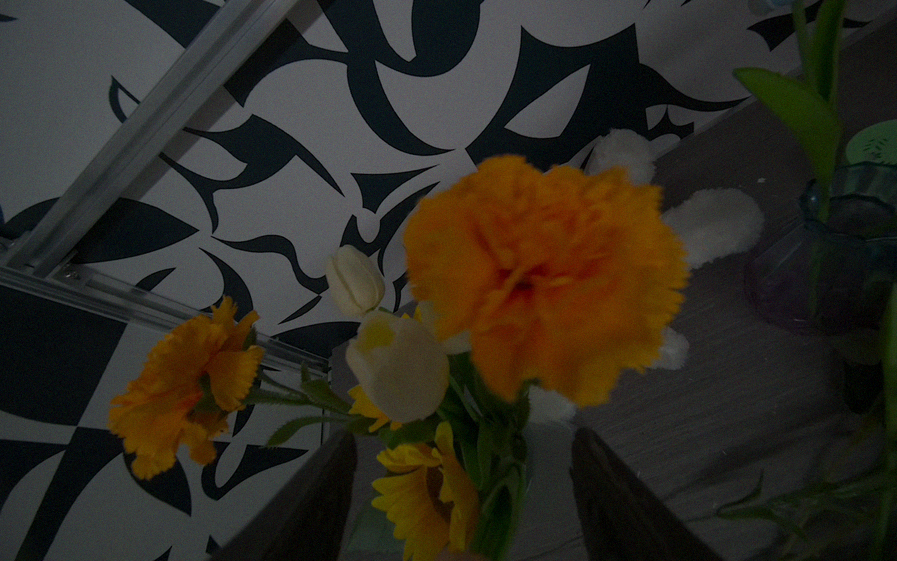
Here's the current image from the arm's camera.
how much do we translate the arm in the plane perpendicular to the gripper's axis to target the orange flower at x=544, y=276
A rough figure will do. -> right: 2cm and up: 5cm
